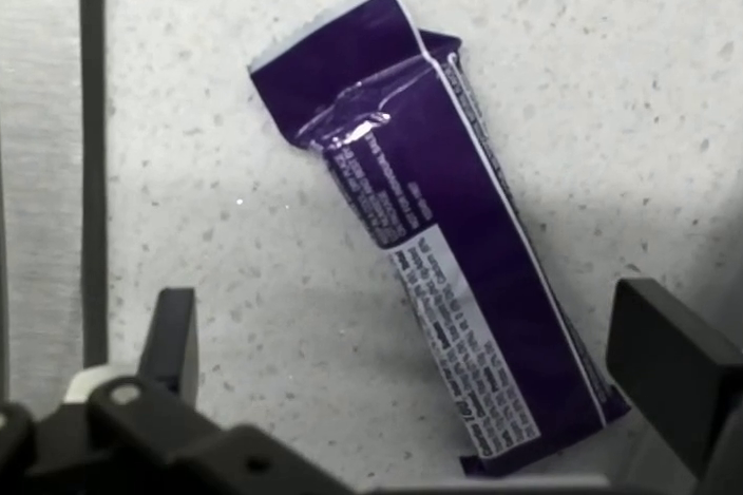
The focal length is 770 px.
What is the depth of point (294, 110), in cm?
18.6
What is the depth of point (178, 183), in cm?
21.0
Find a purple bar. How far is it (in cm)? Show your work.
Position in the image: (457, 247)
Edge pixels: (332, 20), (566, 447)
Size in the image = sqrt((566 - 332)**2 + (447 - 20)**2) = 487 px
Physical size ~ 13.2 cm
Depth = focal length * physical size / size in the image = 770 * 13.2 / 487 = 20.9 cm
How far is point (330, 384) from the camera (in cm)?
22.8
